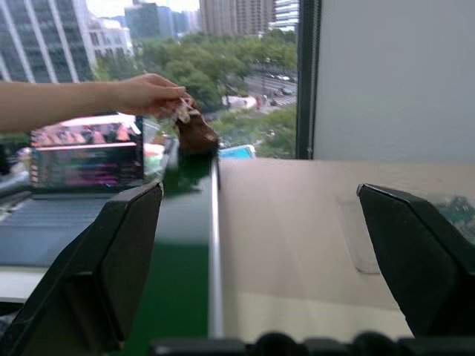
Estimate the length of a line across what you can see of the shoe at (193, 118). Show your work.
Real size: about 10.8 cm
Endpoints: (188, 98), (202, 153)
Size in the image = sqrt((202 - 188)^2 + (153 - 98)^2) = 57 px
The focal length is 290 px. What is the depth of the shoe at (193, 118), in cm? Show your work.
Depth = focal length * real size / size in the image = 290 * 10.8 / 57 = 54.9 cm
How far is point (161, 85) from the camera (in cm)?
50.8
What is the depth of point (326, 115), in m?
0.86
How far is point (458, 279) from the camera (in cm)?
6.1
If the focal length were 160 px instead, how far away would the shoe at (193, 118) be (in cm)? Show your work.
Depth = focal length * real size / size in the image = 160 * 10.8 / 57 = 30.3 cm
